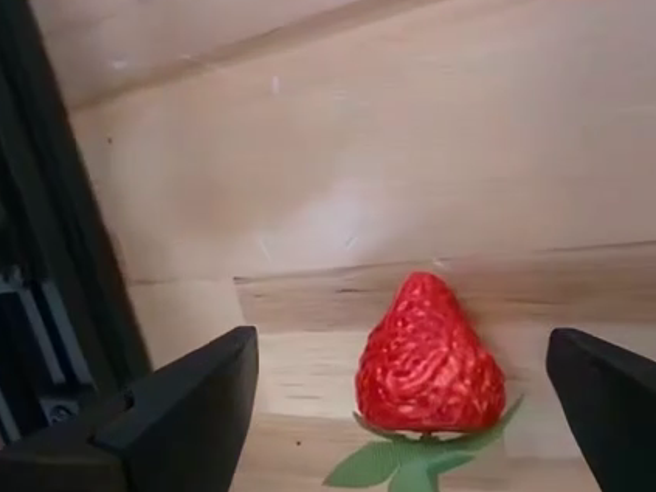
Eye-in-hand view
the surface at 14,337 depth beyond the surface at 397,394:
6.8 centimeters
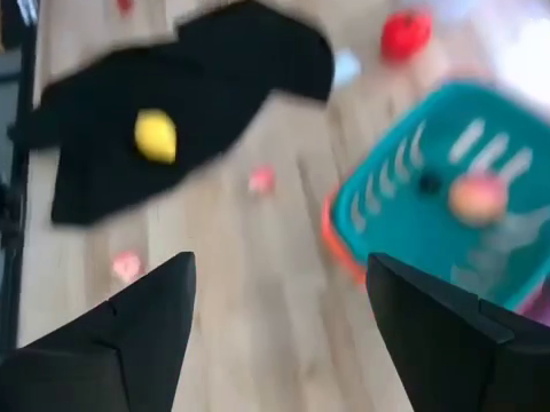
the surface at 487,47 depth beyond the surface at 350,258:
18.3 centimeters
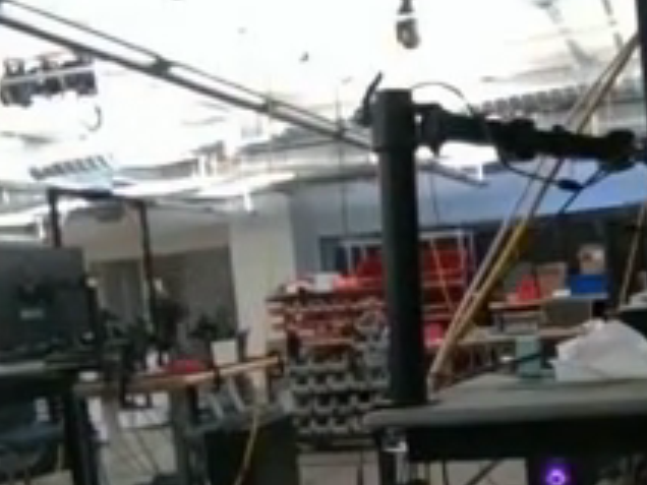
the surface at 86,150 depth beyond the surface at 425,446:
440.2 centimeters
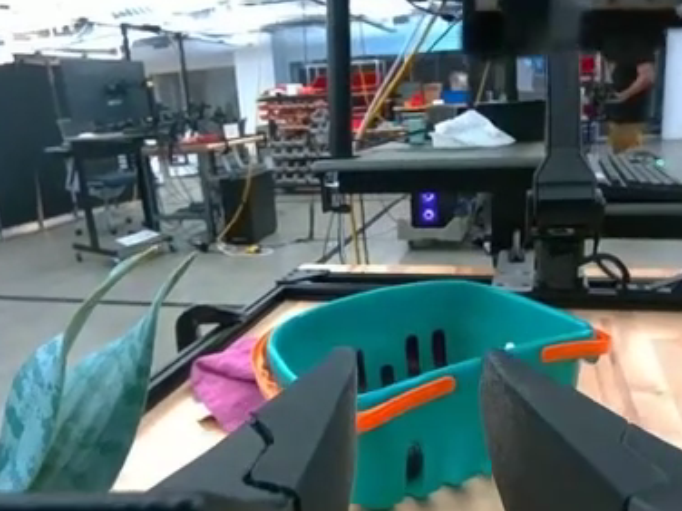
the surface at 87,8 depth beyond the surface at 253,182:
91.0 centimeters
